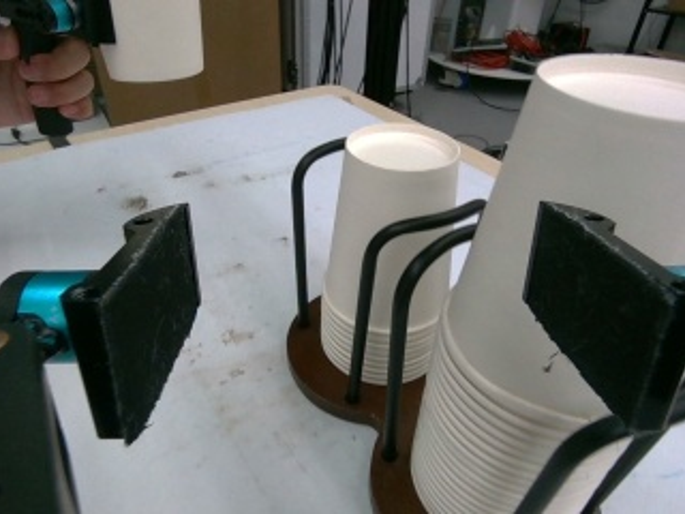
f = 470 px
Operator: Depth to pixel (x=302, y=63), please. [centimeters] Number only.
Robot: 208.5
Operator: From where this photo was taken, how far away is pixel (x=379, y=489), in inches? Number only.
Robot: 8.7
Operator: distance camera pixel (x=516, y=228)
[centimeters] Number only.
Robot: 13.1
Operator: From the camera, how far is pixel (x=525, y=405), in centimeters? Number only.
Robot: 14.4
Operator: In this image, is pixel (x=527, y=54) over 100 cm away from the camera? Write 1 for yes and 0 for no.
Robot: 1
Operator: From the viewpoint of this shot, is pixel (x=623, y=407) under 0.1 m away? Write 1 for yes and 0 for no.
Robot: 1
